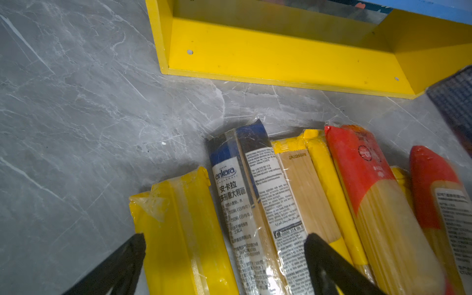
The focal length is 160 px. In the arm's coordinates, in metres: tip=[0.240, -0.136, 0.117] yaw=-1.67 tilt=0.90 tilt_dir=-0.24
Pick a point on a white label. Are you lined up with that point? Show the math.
White label: at (289, 232)
Where the gripper would land if lowered straight down: (210, 237)
Error right in the picture ≈ 0.080 m
Error up in the picture ≈ 0.004 m
Picture right, in the arm's axes = (cos(yaw), sin(yaw)) = (cos(-1.67), sin(-1.67)) = (-0.099, -0.995)
Picture up, in the arm's axes = (-sin(yaw), cos(yaw)) = (0.995, -0.099)
Move = error right × picture right + error up × picture up = 0.080 × (-0.099, -0.995) + 0.004 × (0.995, -0.099) = (-0.004, -0.080) m
Goal = tip + move = (0.240, -0.136) + (-0.004, -0.080) = (0.236, -0.216) m
Length of the move = √((-0.004)² + (-0.080)²) = 0.080 m
Lined up (within 0.02 m)? 0.080 ≥ 0.02, so no
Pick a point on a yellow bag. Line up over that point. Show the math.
Yellow bag: at (187, 265)
Where the gripper would land if lowered straight down: (210, 237)
Error right in the picture ≈ -0.020 m
Error up in the picture ≈ -0.021 m
Picture right, in the arm's axes = (cos(yaw), sin(yaw)) = (cos(-1.67), sin(-1.67)) = (-0.099, -0.995)
Picture up, in the arm's axes = (-sin(yaw), cos(yaw)) = (0.995, -0.099)
Move = error right × picture right + error up × picture up = -0.020 × (-0.099, -0.995) + (-0.021) × (0.995, -0.099) = (-0.019, 0.022) m
Goal = tip + move = (0.240, -0.136) + (-0.019, 0.022) = (0.221, -0.114) m
Length of the move = √((-0.019)² + 0.022²) = 0.029 m
Lined up before moving (within 0.02 m)? 0.029 ≥ 0.02, so no
